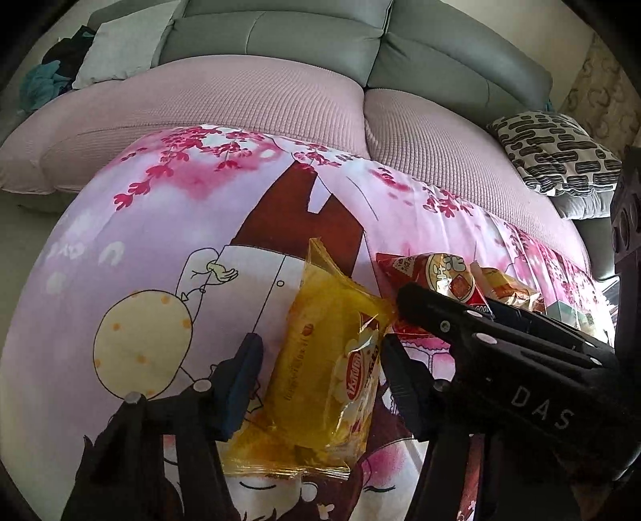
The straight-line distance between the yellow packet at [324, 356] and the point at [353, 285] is four centimetres.
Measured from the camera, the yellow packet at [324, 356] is nine centimetres away.
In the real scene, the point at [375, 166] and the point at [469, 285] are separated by nineteen centimetres, point to point.
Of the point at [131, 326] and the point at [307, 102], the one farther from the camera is the point at [307, 102].
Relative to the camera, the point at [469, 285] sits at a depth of twelve centimetres.
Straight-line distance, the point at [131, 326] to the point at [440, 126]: sixty centimetres.
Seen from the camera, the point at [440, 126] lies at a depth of forty-two centimetres.
